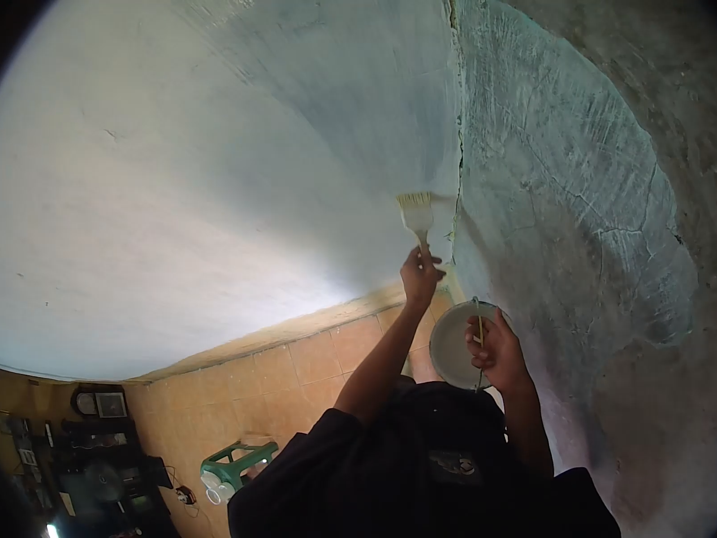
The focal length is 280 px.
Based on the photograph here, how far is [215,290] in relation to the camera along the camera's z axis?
695 mm

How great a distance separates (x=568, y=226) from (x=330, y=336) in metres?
1.528

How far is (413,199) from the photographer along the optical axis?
0.572 meters

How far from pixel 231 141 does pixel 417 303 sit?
42.7cm

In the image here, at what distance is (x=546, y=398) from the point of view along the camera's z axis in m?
0.415

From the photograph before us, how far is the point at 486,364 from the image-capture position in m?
0.389

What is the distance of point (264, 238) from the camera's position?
22.42 inches

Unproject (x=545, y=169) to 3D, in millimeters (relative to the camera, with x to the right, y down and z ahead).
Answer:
(197, -108, 230)

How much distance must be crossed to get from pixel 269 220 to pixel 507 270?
18.45 inches

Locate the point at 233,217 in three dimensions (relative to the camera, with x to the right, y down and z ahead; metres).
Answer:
(-0.235, -0.096, 0.474)

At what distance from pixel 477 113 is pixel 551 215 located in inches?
7.11

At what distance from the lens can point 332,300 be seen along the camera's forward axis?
3.796 feet

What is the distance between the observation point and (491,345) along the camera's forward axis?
39.8cm

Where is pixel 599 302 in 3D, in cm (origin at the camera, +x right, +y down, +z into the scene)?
(24.9, 3.3, 20.3)

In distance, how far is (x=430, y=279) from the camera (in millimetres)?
530

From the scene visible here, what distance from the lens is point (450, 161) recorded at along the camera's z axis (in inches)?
19.12

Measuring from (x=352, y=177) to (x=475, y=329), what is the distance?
0.336 metres
